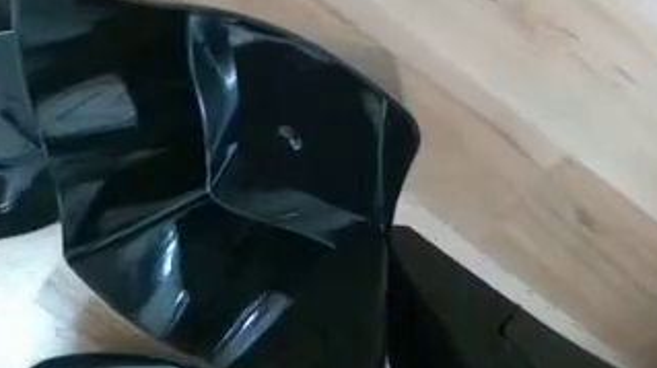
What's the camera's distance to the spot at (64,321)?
Around 263 millimeters.

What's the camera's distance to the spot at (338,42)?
Around 203 millimeters.

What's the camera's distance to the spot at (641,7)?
Around 182 millimeters.

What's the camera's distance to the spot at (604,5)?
Around 184 millimeters.

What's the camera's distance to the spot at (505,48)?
Around 194 millimeters.

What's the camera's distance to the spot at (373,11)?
Around 197 millimeters.

